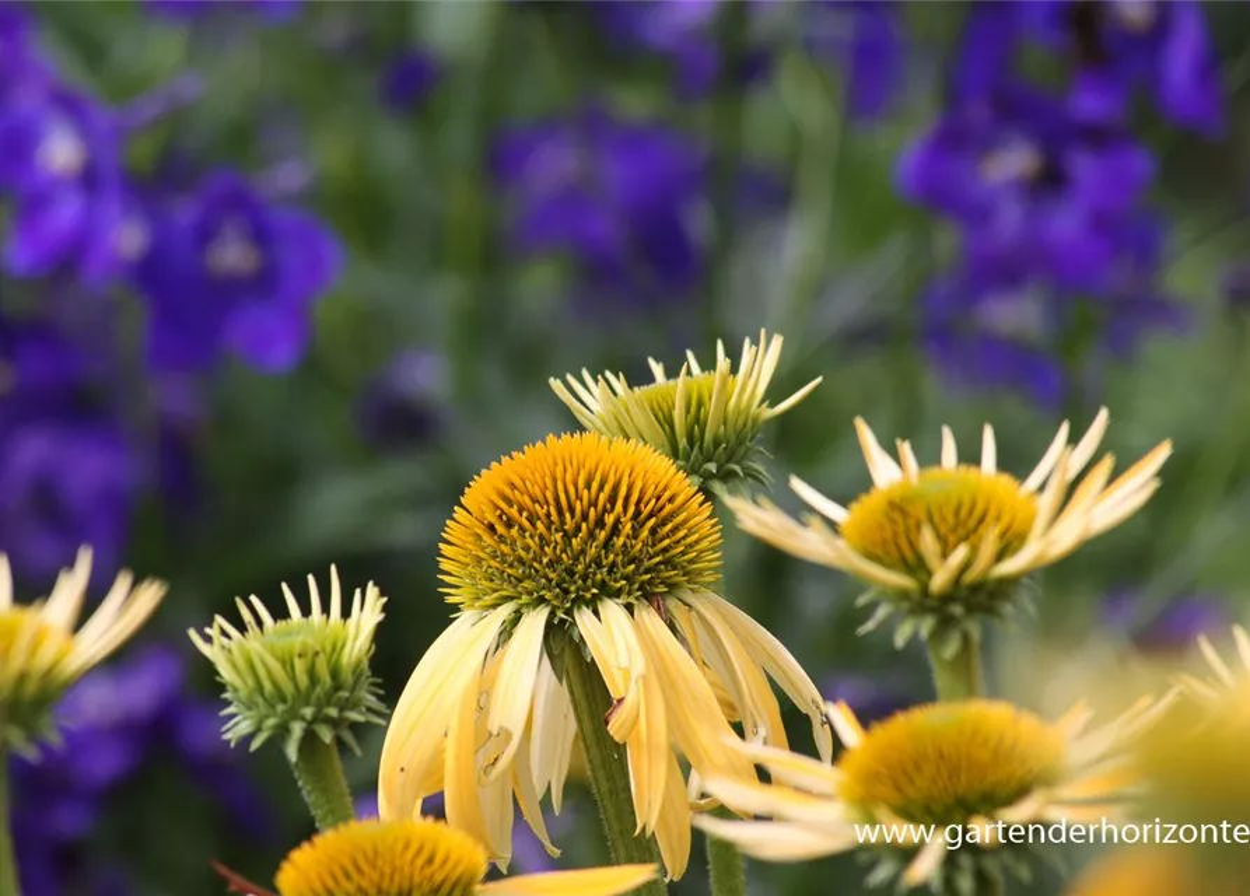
How far is the flower head in profile at (581, 605) from the pale yellow ray petal at (431, 709) (m)? 0.03 meters
i need the depth for the small green bud at (298, 668)
I need it in m. 0.48 meters
How far is the green flower stem at (324, 783) from the small green bud at (298, 668) (m)? 0.02 meters
How broad is the small green bud at (298, 668) (m)? 0.03 meters
Need the pale yellow ray petal at (431, 709)'s length. I need it in m. 0.04 meters
How wide is the flower head in profile at (581, 605), so I know how far to open the claw (m)? 0.07 meters
